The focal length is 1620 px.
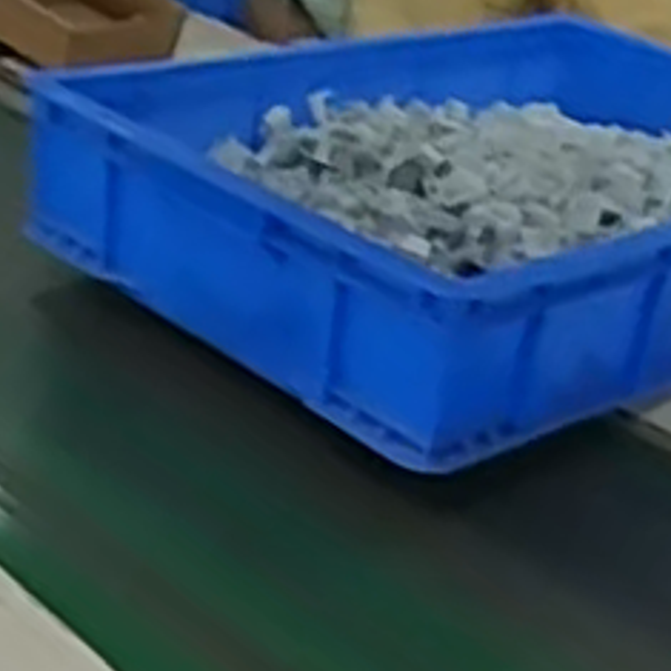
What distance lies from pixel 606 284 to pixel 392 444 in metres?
0.16

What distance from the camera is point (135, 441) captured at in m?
1.17

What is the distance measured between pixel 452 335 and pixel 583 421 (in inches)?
6.05

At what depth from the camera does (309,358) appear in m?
0.95

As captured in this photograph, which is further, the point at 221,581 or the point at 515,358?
the point at 221,581

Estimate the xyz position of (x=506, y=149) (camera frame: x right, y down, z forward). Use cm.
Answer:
(12.7, -13.7, 120.2)

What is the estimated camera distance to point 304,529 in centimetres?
115.2

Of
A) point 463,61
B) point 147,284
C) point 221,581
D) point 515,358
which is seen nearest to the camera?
point 515,358

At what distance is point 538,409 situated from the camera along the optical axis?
960 mm

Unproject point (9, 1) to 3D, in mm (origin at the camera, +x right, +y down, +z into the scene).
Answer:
(-310, -318, 1542)

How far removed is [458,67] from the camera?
136.2 centimetres

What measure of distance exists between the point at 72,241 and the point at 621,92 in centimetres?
56.5

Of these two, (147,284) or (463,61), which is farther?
(463,61)

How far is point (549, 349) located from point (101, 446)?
386mm

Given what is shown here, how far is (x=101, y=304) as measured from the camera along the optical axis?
1110mm

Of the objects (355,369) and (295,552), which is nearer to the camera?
(355,369)

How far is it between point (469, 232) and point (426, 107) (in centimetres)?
26.2

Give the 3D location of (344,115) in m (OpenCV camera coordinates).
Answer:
(0.007, -0.169, 1.246)

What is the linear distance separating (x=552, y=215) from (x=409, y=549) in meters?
0.24

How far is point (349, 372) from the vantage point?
3.046 feet

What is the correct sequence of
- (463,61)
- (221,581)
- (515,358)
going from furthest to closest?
(463,61)
(221,581)
(515,358)

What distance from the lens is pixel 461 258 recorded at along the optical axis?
1.06 meters

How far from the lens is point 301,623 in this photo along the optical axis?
3.923 ft
